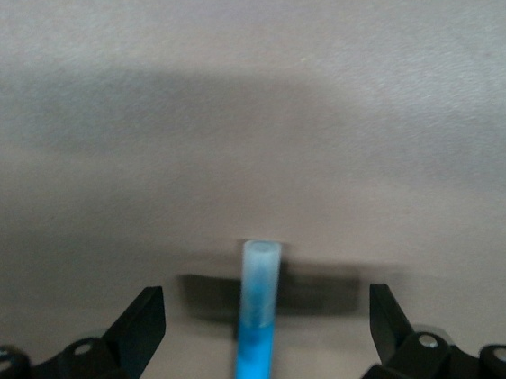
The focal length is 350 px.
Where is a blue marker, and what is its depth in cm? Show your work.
Pixel: (261, 259)
Endpoints: (240, 309), (274, 311)
Apparent size = sqrt((274 - 240)^2 + (311 - 309)^2) = 34 px
Physical size ≈ 1.4 cm
Depth = focal length * physical size / apparent size = 350 * 1.4 / 34 = 14.4 cm
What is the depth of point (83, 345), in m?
0.103
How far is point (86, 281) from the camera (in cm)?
15.7
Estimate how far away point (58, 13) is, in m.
0.135
